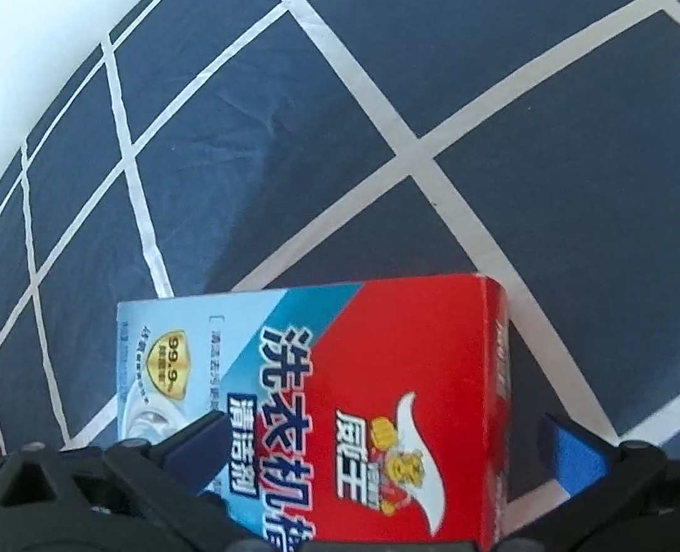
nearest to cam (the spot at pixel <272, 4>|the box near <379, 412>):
the box near <379, 412>
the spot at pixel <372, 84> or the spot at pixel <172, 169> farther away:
the spot at pixel <172, 169>
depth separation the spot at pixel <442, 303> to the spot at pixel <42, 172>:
19.7 centimeters
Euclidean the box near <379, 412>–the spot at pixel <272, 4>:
22.6 centimeters
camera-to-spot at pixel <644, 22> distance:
13.9 centimeters
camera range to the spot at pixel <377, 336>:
13.2 centimeters
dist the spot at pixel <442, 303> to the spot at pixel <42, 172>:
35.6 centimeters
